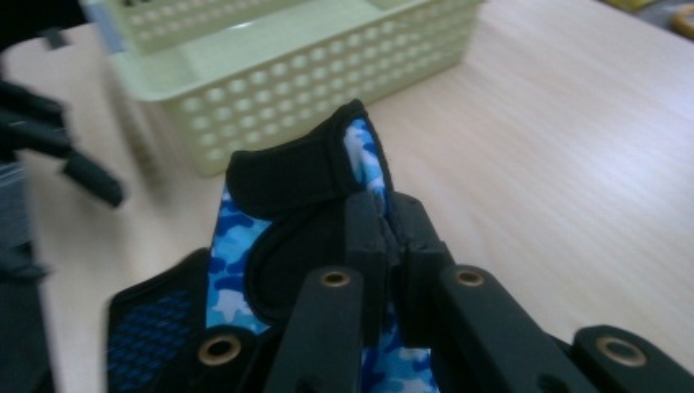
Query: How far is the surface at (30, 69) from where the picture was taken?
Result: Approximately 35.9 cm.
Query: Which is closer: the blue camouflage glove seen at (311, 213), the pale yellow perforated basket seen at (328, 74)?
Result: The blue camouflage glove is the nearer one.
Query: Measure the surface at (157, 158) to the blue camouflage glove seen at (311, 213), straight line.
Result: ~20.6 cm
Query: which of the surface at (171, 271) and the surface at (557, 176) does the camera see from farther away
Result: The surface at (557, 176) is the more distant one.
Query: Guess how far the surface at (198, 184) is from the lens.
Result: Around 26.9 cm.
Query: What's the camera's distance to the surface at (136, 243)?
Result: I'd say 24.0 cm.
